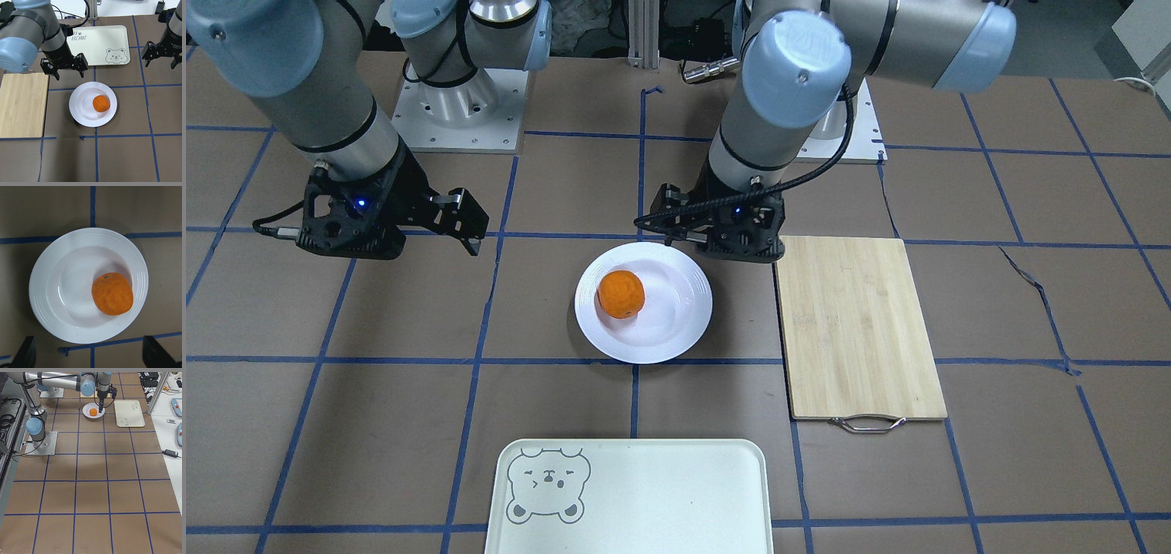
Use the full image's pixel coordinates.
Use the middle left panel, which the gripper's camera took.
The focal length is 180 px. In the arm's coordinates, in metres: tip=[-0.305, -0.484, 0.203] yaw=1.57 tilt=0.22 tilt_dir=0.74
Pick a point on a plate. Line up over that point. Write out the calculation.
Plate: pixel (65, 295)
Where the gripper would land: (65, 281)
Error right in the picture ≈ -0.001 m
Error up in the picture ≈ -0.033 m
Picture right, in the arm's axes = (cos(yaw), sin(yaw)) = (cos(1.57), sin(1.57)) = (0.001, 1.000)
Picture up, in the arm's axes = (-sin(yaw), cos(yaw)) = (-1.000, 0.001)
Move = error right × picture right + error up × picture up = -0.001 × (0.001, 1.000) + (-0.033) × (-1.000, 0.001) = (0.033, -0.001) m
New position = tip + move = (-0.305, -0.484) + (0.033, -0.001) = (-0.272, -0.485) m
Distance to move = √(0.033² + (-0.001)²) = 0.033 m
Lined up before the move (within 0.02 m)? 0.033 ≥ 0.02, so no
